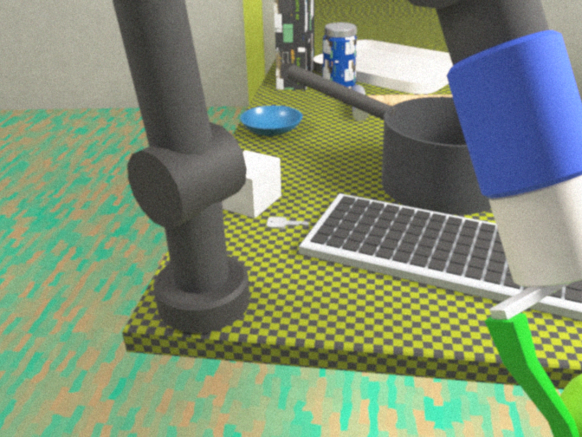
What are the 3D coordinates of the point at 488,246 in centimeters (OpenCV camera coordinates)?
(21.6, 3.1, 64.1)

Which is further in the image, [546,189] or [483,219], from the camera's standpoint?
[483,219]

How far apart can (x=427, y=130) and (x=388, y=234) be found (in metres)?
0.246

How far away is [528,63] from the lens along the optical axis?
305 millimetres

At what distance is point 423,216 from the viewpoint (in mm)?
698

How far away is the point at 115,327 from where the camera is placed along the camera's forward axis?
1.849 metres

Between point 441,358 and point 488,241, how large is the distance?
180 mm

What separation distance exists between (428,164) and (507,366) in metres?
0.415

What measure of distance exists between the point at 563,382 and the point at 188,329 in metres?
0.343

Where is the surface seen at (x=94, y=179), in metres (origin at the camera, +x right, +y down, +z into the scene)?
(-0.910, -0.183, 2.727)

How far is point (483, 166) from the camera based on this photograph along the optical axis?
331 millimetres

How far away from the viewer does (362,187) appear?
0.798m

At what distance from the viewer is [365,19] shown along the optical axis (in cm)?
164.1

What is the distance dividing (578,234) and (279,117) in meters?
0.731

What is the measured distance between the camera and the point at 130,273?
6.858 feet

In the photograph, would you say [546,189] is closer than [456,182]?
Yes

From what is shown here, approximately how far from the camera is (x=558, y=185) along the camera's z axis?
311 mm

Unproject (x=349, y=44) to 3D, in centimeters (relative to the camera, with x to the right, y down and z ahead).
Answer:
(10.8, -32.2, 108.6)

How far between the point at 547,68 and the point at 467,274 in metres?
0.326

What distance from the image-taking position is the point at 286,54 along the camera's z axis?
1112 mm
